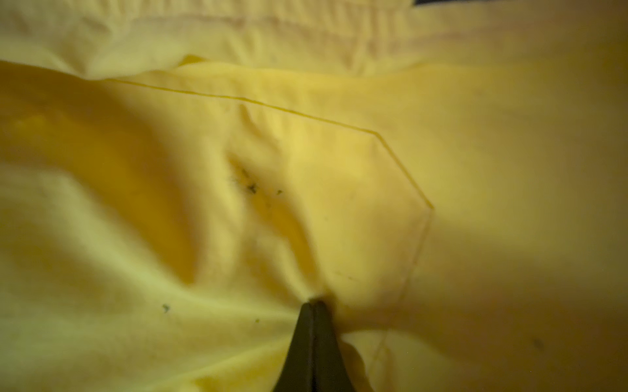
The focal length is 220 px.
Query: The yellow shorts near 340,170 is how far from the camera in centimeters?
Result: 8.8 cm.
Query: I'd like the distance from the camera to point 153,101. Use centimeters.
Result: 9.2 cm.
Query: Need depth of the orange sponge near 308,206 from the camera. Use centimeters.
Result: No orange sponge in this image.
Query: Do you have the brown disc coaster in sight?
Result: Nope.
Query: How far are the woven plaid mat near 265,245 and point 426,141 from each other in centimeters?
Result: No woven plaid mat visible.
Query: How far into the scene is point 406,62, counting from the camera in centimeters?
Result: 7.5 cm.
